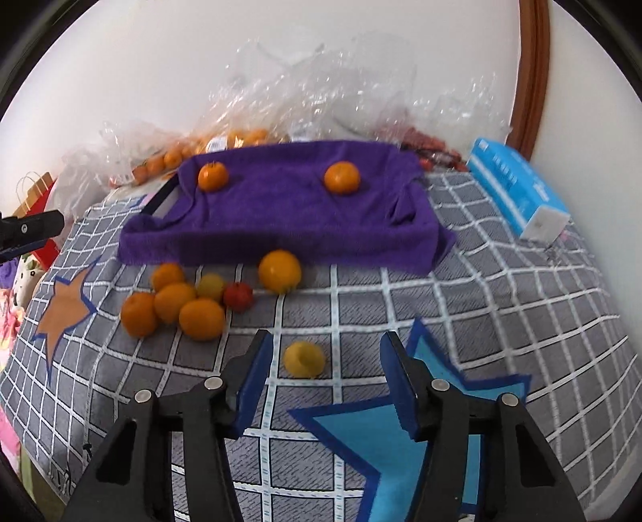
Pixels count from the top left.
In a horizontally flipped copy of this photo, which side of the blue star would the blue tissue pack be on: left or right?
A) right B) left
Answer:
B) left
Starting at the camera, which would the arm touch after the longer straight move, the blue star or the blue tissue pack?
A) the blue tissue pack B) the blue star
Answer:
A) the blue tissue pack
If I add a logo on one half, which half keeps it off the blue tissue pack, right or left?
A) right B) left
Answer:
B) left
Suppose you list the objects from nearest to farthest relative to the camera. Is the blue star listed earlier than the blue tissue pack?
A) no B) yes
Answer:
B) yes
